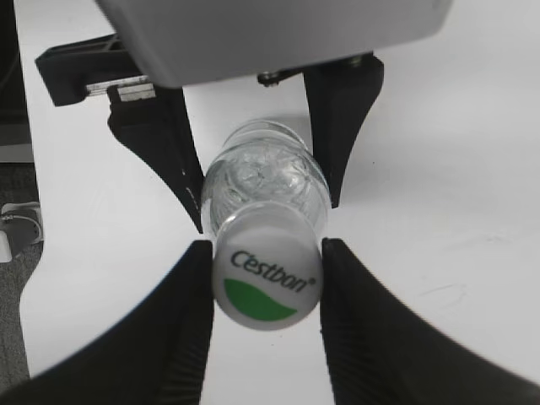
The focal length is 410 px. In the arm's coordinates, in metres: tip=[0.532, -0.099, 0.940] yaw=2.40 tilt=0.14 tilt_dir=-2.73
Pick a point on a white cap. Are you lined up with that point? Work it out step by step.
White cap: at (266, 279)
Spot straight below the gripper: (267, 273)
Offset right in the picture ≈ -0.001 m
Offset up in the picture ≈ 0.004 m
Picture right, in the arm's axes = (cos(yaw), sin(yaw)) = (cos(2.40), sin(2.40)) = (-0.737, 0.675)
Picture up, in the arm's axes = (-sin(yaw), cos(yaw)) = (-0.675, -0.737)
Move = offset right · picture right + offset up · picture up = -0.001 · (-0.737, 0.675) + 0.004 · (-0.675, -0.737) = (-0.002, -0.004) m
Target = tip + move = (0.532, -0.099) + (-0.002, -0.004) = (0.530, -0.103) m
Distance to move = √((-0.002)² + (-0.004)²) = 0.004 m
Lined up (within 0.02 m)? 0.004 < 0.02, so yes
